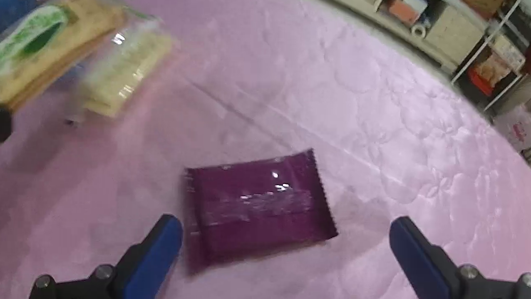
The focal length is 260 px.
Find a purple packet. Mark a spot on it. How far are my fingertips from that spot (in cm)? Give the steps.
Where the fingertips would meet: at (286, 216), depth ≈ 12.9 cm
Purple packet: at (259, 206), depth ≈ 12.5 cm
Ahead = object depth − fingertip depth = 12.5 − 12.9 = -0.4 cm
Right of the fingertips ≈ -1.4 cm
Down from the fingertips ≈ -0.6 cm
Total distance = √(ahead² + right² + down²) = √((-0.4)² + (-1.4)² + (-0.6)²) = 1.6 cm
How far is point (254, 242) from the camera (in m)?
0.117
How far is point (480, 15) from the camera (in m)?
0.887
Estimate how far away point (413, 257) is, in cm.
8.3
